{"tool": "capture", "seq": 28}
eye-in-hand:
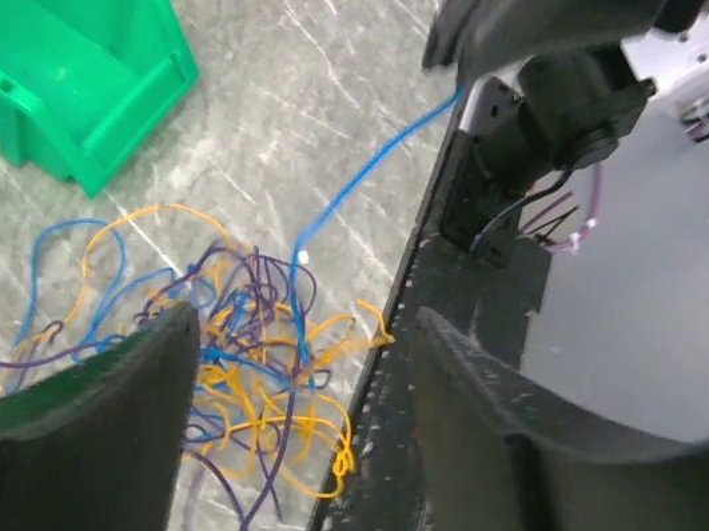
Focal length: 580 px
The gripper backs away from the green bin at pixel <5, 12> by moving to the right.
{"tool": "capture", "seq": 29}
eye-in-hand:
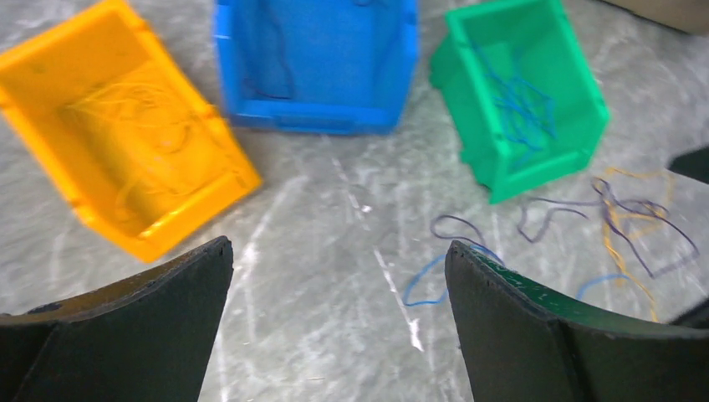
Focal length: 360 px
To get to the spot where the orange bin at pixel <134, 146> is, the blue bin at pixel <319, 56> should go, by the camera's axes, 172 mm to the left, 101 mm down and 39 mm back.
